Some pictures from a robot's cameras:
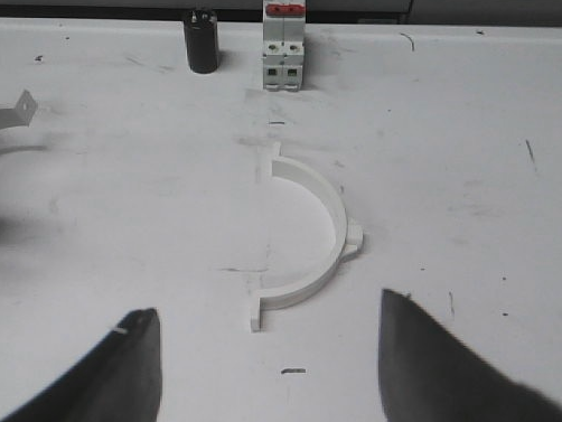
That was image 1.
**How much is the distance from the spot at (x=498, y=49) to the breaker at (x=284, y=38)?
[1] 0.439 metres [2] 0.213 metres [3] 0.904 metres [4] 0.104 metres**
2

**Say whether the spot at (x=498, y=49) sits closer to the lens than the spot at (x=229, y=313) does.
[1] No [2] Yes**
1

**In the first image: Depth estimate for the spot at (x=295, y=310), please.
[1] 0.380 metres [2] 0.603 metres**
1

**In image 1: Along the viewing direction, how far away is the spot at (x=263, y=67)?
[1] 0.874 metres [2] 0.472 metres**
2

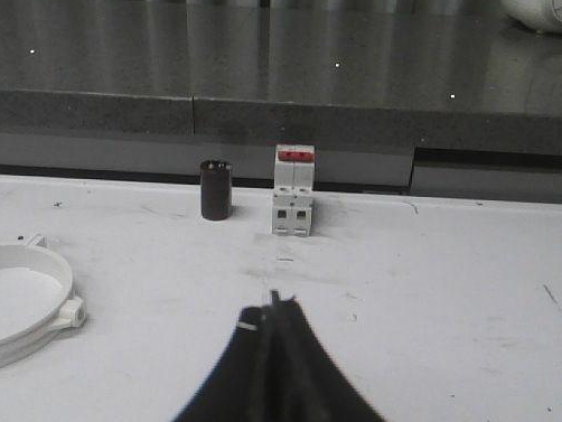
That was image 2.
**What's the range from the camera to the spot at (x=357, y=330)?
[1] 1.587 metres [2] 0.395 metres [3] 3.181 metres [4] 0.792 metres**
2

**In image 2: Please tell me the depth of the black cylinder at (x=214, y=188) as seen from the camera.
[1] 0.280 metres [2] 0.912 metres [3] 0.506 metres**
3

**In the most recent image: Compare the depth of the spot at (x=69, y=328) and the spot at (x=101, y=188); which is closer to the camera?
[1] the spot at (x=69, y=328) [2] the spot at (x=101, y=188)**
1

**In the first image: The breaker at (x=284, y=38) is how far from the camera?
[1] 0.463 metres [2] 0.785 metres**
1

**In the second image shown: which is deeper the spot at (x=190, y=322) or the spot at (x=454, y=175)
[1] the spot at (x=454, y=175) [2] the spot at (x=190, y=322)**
1

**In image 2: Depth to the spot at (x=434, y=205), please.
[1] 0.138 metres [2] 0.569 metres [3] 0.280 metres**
2

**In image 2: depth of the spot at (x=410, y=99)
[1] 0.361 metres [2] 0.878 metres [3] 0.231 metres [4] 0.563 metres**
4

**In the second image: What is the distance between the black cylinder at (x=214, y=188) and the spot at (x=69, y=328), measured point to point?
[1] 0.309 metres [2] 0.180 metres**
2

